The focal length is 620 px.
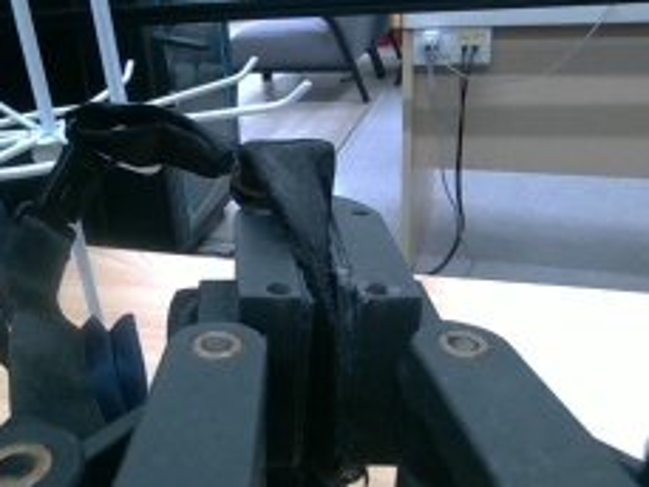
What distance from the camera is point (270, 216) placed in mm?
101

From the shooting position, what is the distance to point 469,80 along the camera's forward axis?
4.631 ft

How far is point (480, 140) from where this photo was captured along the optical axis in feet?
4.845

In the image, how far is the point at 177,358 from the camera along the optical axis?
0.222 feet

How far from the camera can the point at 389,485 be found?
1.092 ft

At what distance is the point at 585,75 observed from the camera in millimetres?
1356

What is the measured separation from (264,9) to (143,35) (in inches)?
18.07

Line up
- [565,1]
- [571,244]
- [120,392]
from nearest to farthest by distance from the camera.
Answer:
[120,392]
[565,1]
[571,244]

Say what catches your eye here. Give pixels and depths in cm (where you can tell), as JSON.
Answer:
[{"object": "strap", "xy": [298, 199], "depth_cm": 9.6}, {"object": "hanging bow tie", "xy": [7, 304]}]

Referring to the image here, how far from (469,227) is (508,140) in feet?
1.755

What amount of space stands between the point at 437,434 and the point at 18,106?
1514 mm

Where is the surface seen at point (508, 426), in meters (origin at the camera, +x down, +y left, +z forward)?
(0.017, -0.017, 0.061)

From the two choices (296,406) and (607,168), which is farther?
(607,168)

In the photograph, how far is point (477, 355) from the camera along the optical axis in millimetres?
72

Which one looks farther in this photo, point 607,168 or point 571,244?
point 571,244

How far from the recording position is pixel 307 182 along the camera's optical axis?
0.099m

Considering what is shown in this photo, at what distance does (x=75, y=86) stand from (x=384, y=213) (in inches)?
41.95

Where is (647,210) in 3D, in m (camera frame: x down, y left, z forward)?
(-0.104, -0.983, 2.010)
